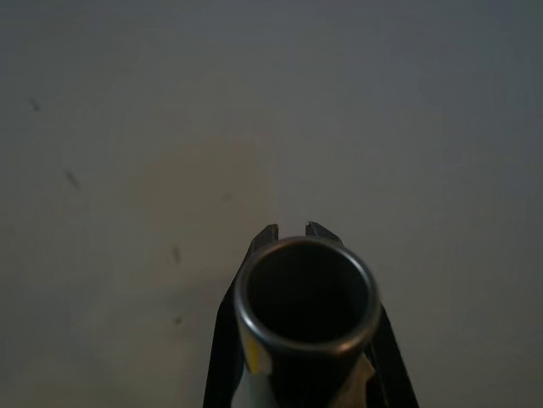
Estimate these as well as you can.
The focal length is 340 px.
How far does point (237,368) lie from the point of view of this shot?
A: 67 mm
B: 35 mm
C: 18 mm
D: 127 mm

A

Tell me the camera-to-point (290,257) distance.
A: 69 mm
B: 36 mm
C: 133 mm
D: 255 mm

A

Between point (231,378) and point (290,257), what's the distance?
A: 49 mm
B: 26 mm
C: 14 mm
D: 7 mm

B

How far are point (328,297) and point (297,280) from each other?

8 mm

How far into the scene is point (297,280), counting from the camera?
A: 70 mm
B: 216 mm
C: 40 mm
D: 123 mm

A

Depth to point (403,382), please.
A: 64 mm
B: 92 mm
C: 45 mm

A

